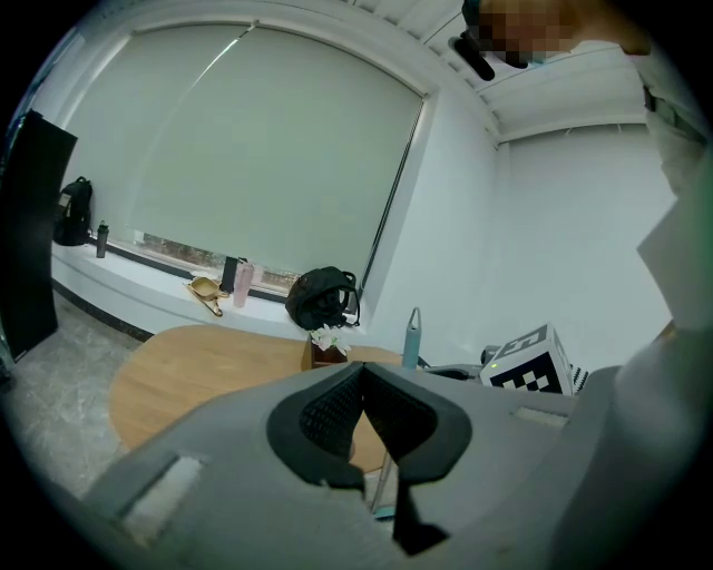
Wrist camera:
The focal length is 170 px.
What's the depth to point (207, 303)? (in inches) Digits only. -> 27.2
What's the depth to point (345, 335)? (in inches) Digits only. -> 40.0
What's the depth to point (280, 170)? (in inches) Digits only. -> 33.3
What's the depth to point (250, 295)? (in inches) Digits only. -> 39.6
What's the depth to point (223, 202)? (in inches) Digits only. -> 30.0
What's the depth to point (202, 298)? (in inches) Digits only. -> 27.1
